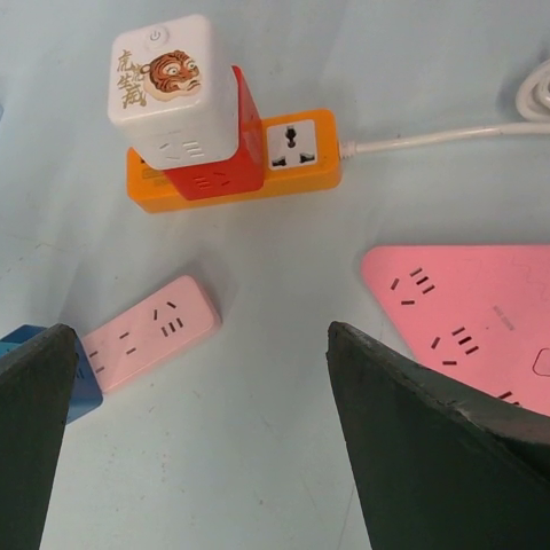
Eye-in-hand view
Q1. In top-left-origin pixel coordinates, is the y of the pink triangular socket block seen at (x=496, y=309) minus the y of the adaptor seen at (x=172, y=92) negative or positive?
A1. positive

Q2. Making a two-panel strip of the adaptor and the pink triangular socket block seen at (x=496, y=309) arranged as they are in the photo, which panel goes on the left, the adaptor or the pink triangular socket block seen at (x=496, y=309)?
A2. the adaptor

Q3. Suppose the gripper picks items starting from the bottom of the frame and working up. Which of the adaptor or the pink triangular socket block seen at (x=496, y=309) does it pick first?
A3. the pink triangular socket block

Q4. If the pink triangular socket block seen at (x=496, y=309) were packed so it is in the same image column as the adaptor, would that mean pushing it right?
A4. no

